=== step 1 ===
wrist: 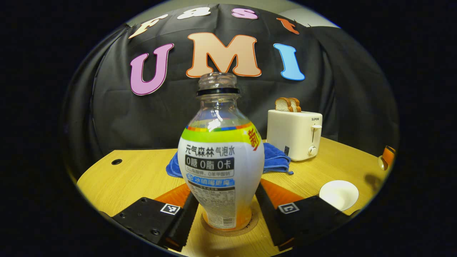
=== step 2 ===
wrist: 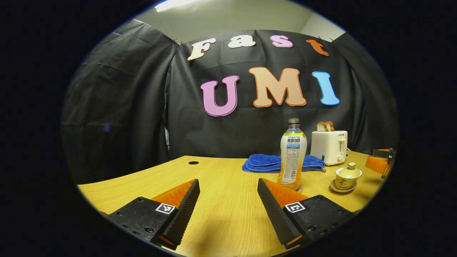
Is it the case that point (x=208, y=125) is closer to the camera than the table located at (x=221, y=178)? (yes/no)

No

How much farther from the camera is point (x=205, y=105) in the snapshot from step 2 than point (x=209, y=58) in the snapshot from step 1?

0.354 meters

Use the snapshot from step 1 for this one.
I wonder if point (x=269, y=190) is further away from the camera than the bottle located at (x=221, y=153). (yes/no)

Yes

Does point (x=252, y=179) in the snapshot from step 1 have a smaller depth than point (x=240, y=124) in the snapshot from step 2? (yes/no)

Yes

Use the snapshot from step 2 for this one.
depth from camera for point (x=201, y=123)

0.822 meters

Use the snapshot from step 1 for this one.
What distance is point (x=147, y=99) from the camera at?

0.482 meters

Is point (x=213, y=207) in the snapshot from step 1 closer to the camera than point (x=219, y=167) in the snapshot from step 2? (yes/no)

Yes

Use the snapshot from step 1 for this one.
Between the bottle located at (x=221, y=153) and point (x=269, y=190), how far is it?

0.081 meters

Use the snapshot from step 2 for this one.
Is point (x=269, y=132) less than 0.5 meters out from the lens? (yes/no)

No

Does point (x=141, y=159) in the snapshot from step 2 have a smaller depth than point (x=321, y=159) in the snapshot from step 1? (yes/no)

No

